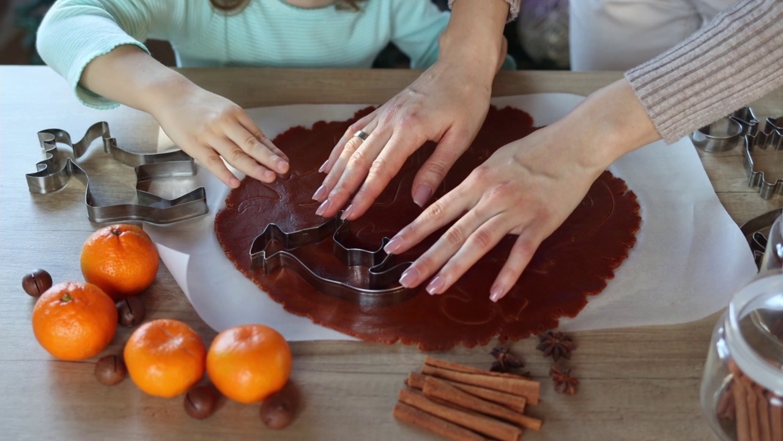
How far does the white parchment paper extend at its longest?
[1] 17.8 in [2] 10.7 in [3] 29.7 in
[1] 17.8 in
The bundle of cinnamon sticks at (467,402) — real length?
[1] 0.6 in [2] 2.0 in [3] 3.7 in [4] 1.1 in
[3] 3.7 in
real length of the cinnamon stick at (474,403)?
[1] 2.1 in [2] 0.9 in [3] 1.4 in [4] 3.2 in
[4] 3.2 in
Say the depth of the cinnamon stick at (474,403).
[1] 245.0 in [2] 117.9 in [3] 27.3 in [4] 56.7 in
[3] 27.3 in
